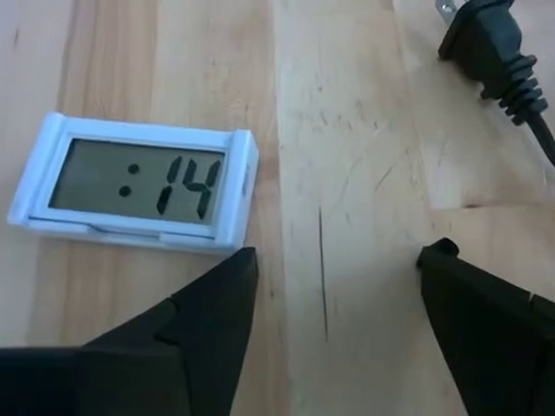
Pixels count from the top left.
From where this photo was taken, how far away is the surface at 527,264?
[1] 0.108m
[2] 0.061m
[1]

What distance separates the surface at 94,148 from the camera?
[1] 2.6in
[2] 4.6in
[2]

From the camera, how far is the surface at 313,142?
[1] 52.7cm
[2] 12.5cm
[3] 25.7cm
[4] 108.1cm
[2]

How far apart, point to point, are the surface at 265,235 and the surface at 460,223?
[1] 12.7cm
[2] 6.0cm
[2]

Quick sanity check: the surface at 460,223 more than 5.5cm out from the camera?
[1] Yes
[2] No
[1]

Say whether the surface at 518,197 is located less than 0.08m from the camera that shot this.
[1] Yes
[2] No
[2]

